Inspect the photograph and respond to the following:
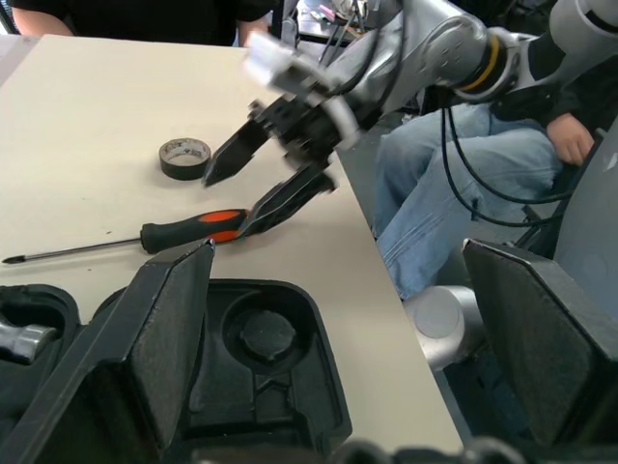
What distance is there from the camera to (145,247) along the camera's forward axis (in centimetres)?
30.4

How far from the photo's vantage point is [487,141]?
0.948 m

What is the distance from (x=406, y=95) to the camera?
309 millimetres

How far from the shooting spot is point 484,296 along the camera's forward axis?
0.092 metres

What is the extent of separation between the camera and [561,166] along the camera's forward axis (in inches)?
38.53

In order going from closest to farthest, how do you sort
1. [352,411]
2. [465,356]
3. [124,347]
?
[124,347] < [352,411] < [465,356]

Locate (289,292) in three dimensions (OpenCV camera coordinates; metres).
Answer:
(-0.013, 0.042, 0.264)

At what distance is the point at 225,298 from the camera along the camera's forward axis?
256mm

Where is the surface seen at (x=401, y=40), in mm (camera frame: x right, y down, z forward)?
(68, -141, 279)

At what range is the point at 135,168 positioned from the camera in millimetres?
383

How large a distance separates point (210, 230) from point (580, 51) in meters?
0.323

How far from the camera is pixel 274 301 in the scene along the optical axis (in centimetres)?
26.5

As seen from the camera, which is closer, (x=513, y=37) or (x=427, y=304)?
(x=513, y=37)

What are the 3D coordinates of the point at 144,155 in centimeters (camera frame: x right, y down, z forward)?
(-17.3, -8.0, 40.1)

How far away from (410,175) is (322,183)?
2.468ft

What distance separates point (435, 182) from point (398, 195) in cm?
13.6

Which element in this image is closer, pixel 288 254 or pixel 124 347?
pixel 124 347

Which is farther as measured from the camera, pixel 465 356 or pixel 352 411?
pixel 465 356

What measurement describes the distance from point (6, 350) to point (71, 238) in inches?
4.55

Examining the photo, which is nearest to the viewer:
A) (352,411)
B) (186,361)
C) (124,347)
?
(124,347)

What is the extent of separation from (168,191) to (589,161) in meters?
0.376

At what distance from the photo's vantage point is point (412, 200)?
3.231 feet

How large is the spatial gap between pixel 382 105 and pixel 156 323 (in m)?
0.274
